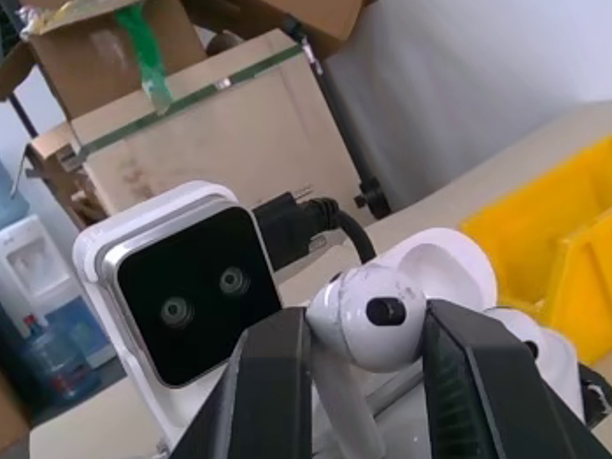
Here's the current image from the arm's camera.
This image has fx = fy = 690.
**Question:** What depth does the camera see the point at [593, 440] at?
**Answer:** 2.6 in

**Question:** i need the depth for the point at [604, 296]
**Answer:** 15.8 in

**Question:** quick check: the point at [241, 233] or the point at [553, 191] closer to cam?
**Answer:** the point at [241, 233]

**Question:** Please tell me the depth of the point at [230, 60] as seen from the camera.
**Answer:** 45.5 in

